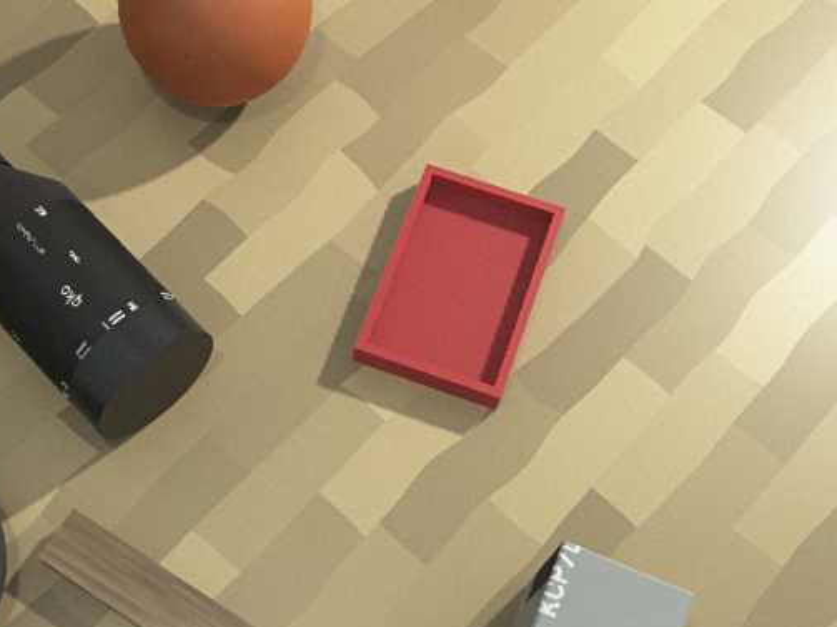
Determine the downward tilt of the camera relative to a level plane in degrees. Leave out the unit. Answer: 65
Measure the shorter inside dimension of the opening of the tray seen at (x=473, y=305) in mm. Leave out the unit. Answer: 44
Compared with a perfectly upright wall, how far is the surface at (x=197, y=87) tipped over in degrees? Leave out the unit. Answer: 2
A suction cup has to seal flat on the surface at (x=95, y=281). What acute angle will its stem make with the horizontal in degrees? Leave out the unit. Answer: 79
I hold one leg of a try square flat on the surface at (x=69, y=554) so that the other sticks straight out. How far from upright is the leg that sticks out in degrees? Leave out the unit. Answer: 0
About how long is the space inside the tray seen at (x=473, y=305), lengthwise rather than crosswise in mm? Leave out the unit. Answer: 68
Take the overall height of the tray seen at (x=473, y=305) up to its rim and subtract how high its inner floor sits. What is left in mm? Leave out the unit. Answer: 8
